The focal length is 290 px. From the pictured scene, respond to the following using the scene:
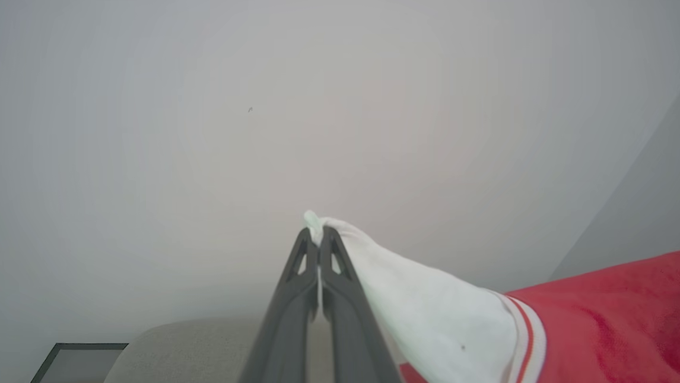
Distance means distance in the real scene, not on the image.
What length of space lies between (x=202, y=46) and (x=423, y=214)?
49.2 centimetres

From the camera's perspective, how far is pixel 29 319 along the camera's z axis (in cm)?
54.5

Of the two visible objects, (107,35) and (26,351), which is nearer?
(107,35)

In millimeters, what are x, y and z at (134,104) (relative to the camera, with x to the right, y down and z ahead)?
(-312, -133, 427)

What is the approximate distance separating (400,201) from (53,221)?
67.9 centimetres

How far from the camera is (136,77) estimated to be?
409mm

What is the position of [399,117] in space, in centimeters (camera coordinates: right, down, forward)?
(9.7, -12.3, 49.7)

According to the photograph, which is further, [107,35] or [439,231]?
[439,231]

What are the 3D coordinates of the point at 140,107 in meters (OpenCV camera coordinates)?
(-0.304, -0.129, 0.430)

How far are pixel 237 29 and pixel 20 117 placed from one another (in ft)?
1.216

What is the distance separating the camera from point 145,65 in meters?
0.403

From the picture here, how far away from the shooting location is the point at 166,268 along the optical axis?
60.5cm

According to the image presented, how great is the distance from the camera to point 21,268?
53.8cm

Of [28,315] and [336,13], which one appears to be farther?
[28,315]

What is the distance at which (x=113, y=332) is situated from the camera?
23.22 inches

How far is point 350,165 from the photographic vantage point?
20.93 inches

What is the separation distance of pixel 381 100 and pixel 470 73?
5.69 inches

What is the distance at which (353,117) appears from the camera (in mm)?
486

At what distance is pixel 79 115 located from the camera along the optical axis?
1.386 feet

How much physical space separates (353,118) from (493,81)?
23.2 cm

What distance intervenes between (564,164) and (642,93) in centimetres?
17.0
